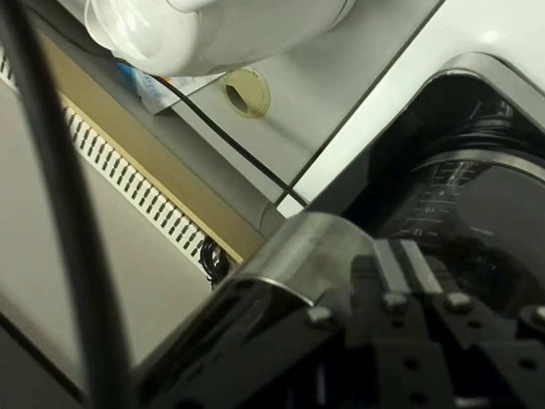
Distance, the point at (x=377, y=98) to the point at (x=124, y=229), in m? 0.390 m
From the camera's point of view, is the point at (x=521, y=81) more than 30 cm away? Yes
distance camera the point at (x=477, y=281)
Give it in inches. 10.0 in
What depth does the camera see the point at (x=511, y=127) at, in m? 0.340 m
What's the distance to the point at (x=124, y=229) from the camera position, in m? 0.694 m
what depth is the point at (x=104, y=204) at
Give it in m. 0.706 m
